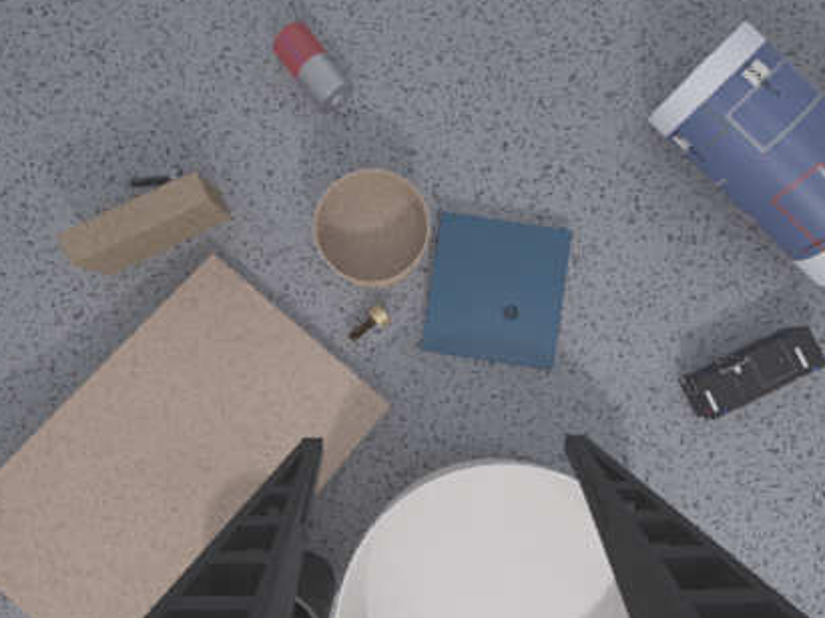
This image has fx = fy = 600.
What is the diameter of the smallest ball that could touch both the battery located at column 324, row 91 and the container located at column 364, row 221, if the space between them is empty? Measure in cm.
5 cm
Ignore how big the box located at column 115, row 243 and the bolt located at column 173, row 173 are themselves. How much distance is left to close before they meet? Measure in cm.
1 cm
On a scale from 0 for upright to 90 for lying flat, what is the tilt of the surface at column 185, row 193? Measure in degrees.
90°
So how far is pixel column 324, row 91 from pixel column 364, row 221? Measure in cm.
8 cm
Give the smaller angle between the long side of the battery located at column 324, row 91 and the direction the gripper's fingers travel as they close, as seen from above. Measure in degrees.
53°
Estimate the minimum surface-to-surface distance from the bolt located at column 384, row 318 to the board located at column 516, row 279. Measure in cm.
2 cm
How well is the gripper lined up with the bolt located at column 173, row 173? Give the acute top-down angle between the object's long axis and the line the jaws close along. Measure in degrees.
5°
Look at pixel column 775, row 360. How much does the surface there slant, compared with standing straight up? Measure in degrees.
90°
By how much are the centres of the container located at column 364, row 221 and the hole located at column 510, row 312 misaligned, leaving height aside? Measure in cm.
10 cm
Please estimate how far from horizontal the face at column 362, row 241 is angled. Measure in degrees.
0°
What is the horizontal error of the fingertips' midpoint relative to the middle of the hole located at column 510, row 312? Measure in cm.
7 cm
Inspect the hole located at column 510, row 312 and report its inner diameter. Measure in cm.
1 cm
